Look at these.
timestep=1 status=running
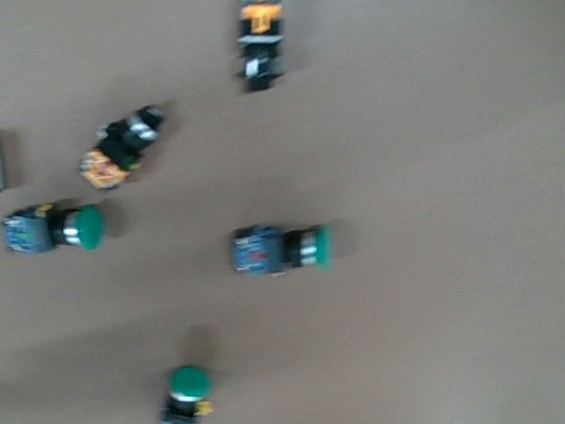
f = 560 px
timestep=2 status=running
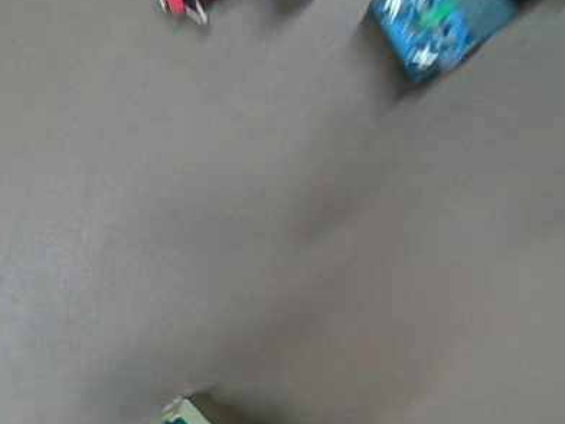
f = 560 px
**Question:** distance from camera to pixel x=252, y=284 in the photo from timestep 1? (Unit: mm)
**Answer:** 510

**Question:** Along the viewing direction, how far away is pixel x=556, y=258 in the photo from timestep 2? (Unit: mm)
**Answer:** 247

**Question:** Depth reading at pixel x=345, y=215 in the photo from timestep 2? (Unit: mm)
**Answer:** 248

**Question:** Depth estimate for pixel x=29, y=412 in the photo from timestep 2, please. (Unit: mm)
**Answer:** 284

